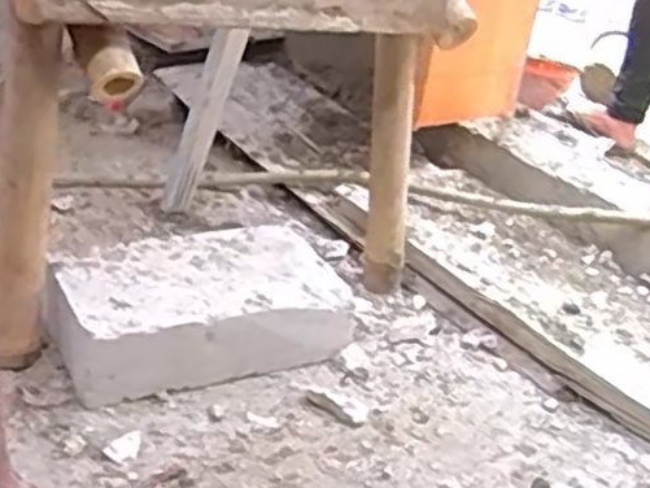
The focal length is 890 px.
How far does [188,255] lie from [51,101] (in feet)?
0.876

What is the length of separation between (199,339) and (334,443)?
0.632ft

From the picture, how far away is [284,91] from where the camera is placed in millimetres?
1878

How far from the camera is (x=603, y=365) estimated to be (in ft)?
3.695

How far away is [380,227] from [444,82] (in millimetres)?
417

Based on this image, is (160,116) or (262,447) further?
(160,116)

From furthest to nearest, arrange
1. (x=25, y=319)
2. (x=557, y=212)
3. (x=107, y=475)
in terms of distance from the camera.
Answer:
(x=557, y=212) → (x=25, y=319) → (x=107, y=475)

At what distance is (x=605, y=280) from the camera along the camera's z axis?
1.350 meters

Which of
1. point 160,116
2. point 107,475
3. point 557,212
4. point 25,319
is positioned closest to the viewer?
point 107,475

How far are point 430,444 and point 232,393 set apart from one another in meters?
0.238

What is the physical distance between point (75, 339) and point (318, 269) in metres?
0.315

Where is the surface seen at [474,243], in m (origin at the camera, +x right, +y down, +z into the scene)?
(0.233, -0.001, 1.385)

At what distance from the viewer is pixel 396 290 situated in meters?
1.331

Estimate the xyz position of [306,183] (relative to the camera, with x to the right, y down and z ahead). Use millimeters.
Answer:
(-31, -104, 1541)

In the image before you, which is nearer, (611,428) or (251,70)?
(611,428)

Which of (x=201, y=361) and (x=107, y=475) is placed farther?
(x=201, y=361)

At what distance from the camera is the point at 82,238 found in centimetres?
137.9

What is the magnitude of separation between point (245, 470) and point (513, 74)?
1.039 metres

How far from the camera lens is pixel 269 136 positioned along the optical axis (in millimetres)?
1695

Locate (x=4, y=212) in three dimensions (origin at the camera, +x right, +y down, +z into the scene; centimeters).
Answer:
(-35.5, -3.5, 100.0)

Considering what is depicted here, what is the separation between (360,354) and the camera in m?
1.136

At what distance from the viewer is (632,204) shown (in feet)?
4.865

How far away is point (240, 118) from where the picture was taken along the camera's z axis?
1752mm
